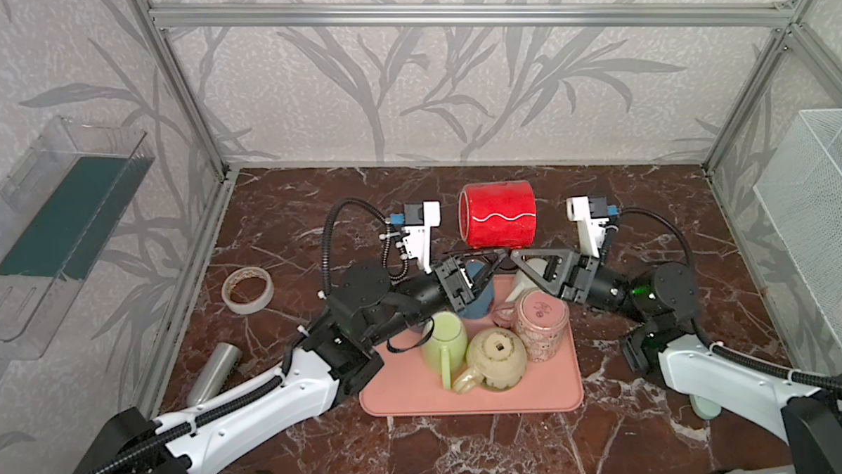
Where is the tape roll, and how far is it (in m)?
(258, 304), 0.986 m
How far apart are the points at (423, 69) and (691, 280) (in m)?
0.695
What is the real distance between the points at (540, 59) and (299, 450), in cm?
85.9
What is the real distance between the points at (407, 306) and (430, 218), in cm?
11.3
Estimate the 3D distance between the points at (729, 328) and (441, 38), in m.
0.784
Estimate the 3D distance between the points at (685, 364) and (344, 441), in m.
0.539
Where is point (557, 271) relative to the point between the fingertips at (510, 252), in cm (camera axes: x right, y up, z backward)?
6.0, -2.3, 1.7
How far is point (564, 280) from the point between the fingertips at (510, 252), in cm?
7.8
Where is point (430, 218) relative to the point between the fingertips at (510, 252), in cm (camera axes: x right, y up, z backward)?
-10.7, 4.7, 4.4
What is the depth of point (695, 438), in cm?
84.7
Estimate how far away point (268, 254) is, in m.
1.077
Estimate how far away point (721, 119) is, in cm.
119.1
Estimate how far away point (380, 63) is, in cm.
107.7
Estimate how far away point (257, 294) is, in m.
1.018
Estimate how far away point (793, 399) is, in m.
0.468
